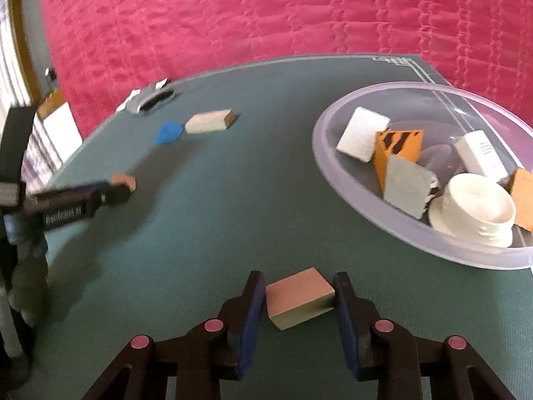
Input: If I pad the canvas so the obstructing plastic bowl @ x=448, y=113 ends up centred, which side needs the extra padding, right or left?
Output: right
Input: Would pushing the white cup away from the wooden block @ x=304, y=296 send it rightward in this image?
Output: yes
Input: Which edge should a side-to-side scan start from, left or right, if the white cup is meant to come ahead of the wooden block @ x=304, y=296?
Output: right
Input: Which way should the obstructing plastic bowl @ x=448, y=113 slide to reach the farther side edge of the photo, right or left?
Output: left
